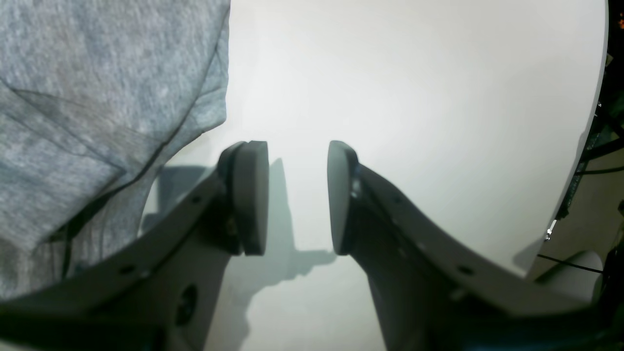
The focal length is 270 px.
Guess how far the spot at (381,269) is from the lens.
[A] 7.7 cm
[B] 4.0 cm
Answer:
A
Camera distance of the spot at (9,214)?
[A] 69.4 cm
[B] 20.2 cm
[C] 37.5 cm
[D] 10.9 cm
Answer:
D
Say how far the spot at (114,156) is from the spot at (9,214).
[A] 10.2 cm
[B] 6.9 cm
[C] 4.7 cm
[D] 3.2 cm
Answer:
C
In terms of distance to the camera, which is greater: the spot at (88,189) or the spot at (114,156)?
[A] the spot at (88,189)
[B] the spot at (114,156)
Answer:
B
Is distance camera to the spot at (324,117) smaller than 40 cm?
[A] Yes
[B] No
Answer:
A
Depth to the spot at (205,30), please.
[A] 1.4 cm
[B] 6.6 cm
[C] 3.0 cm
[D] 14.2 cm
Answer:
D
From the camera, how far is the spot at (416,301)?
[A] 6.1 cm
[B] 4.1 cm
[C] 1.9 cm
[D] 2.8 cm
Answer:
A
